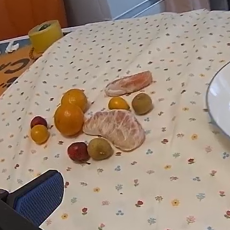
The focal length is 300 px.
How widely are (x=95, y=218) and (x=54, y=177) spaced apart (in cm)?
17.9

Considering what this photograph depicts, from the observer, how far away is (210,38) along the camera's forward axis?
49.8 cm

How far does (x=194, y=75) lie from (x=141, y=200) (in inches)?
8.36

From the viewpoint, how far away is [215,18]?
0.56 m

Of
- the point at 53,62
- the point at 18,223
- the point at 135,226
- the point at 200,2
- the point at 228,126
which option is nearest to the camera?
the point at 18,223

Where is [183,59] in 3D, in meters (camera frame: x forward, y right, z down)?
(0.477, 0.110, -0.090)

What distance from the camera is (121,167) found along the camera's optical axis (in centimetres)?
33.2

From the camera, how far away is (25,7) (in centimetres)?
129.0

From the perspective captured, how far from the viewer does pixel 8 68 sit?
69.4 centimetres

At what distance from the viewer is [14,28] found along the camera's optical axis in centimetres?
135.3

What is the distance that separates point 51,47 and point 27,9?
76.7 cm

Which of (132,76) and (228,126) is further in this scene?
(132,76)

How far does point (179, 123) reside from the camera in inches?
13.83

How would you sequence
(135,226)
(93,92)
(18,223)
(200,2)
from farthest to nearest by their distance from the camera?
(200,2) > (93,92) > (135,226) > (18,223)

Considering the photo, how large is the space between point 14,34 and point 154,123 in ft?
3.90

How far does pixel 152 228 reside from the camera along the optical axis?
26.3cm

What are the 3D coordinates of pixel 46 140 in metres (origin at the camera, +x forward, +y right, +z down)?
(0.418, -0.097, 0.036)

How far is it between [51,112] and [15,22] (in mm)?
1035

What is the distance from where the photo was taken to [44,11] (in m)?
1.22

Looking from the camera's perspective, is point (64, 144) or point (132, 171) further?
point (64, 144)

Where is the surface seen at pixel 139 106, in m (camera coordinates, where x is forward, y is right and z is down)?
(0.391, 0.032, -0.011)

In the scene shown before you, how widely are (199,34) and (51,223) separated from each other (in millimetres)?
408

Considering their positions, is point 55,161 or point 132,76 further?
point 132,76
